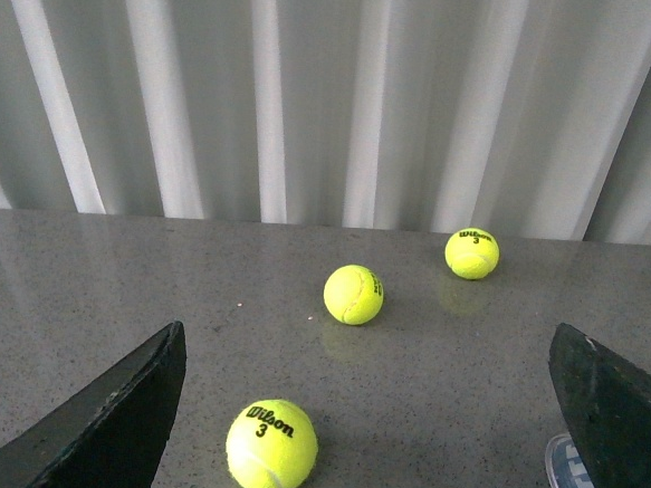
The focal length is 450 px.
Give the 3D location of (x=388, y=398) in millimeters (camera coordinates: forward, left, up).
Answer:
(426, -60, -148)

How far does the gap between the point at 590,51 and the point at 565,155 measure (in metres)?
0.14

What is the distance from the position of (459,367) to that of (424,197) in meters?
0.32

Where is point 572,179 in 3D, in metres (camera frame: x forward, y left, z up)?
(0.663, -0.368, 0.097)

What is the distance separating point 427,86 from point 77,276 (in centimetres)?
52.6

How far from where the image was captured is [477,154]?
0.64 meters

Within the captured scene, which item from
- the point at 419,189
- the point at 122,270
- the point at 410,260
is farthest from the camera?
the point at 419,189

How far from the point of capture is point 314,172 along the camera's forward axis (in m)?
0.69

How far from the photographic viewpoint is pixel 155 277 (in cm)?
57.3

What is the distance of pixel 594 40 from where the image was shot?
0.57 metres

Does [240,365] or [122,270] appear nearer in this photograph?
[240,365]

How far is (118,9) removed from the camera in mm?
568

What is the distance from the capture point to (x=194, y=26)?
573 millimetres

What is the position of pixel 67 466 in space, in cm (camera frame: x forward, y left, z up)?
(6.0, 3.6, -3.1)

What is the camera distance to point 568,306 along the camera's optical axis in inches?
22.52

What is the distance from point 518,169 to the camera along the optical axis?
0.67 metres

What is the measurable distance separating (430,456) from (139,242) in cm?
48.6

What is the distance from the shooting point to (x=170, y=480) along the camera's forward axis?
34.3 centimetres

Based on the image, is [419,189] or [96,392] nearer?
[96,392]

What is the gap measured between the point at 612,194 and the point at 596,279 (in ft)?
0.51

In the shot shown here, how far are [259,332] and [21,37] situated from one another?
0.50m

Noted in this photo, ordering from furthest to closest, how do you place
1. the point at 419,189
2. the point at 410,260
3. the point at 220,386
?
the point at 419,189 > the point at 410,260 > the point at 220,386
